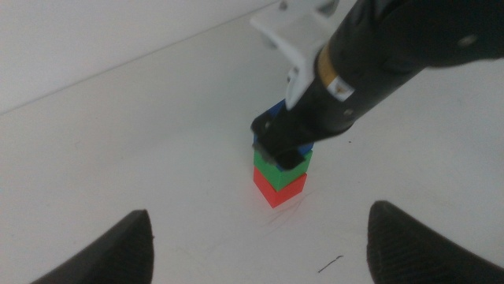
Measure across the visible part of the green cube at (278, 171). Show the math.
True size ≈ 5.8 cm
Edges: (259, 171), (305, 171)
Size in the image = 305 − 259 = 46 px
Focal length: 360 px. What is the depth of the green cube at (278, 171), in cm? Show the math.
Depth = focal length × true size / size in the image = 360 × 5.8 / 46 = 45.4 cm
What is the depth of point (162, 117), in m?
0.586
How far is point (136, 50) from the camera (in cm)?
63.6
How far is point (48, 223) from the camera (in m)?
0.484
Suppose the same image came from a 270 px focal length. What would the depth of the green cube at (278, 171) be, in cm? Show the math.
Depth = focal length × true size / size in the image = 270 × 5.8 / 46 = 34.0 cm
